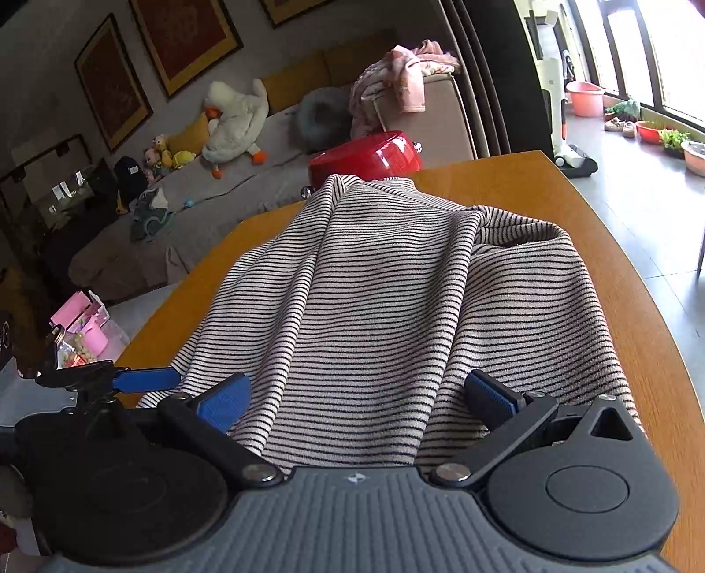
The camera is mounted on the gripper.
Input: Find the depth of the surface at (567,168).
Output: 56 inches
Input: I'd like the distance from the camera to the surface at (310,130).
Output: 55 inches
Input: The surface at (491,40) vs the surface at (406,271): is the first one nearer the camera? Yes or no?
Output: No
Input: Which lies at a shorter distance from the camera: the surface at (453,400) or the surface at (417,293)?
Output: The surface at (453,400)
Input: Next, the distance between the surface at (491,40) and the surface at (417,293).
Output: 54 inches
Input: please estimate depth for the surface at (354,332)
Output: 7 inches
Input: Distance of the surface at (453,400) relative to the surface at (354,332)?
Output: 3 inches
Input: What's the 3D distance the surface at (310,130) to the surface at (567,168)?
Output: 54 inches
